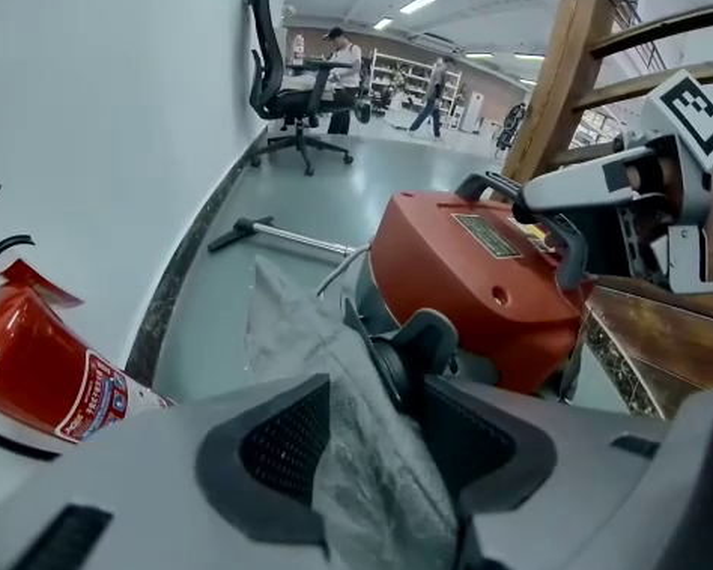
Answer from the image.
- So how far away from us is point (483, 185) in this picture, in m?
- About 0.188m
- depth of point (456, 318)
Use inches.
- About 4.9in
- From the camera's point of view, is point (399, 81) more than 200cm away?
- Yes
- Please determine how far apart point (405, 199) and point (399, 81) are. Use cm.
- About 654.7cm
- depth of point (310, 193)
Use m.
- About 1.107m
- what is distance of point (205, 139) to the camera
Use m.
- About 0.701m
